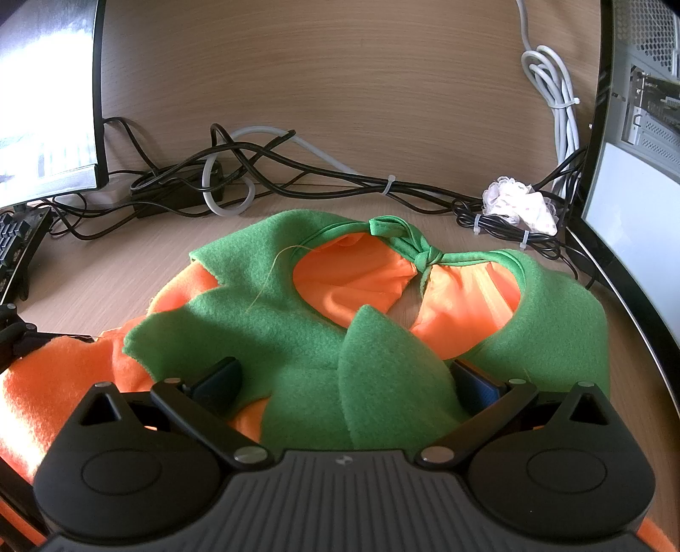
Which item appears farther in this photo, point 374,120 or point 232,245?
point 374,120

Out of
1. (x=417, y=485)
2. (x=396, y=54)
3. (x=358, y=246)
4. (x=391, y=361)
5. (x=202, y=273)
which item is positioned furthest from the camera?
(x=396, y=54)

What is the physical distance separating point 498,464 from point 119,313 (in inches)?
9.42

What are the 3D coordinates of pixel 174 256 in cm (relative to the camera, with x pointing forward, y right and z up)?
(24.2, -14.7, 3.0)

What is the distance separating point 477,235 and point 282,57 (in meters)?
0.267

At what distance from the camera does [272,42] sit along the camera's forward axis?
0.801 feet

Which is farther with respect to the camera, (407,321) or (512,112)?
(512,112)

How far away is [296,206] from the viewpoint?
1.019ft

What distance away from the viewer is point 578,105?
0.219m

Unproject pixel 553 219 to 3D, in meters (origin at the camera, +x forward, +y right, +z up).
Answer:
(0.238, 0.189, 0.066)

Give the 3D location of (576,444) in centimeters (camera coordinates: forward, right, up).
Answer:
(5.0, 5.1, -3.4)

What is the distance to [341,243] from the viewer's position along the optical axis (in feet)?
0.618

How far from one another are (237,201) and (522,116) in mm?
324

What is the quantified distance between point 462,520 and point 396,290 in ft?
0.532

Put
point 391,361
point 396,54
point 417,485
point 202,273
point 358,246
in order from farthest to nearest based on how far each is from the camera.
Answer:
1. point 396,54
2. point 358,246
3. point 202,273
4. point 391,361
5. point 417,485

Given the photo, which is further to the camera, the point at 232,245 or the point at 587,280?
the point at 587,280

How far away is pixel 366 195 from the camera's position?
323 millimetres

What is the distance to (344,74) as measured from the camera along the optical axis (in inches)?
10.45

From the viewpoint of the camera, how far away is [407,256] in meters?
0.199

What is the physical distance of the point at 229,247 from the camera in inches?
6.27

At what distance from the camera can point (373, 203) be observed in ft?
1.019

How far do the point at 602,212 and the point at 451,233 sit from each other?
0.498 ft

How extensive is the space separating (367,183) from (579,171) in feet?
0.755
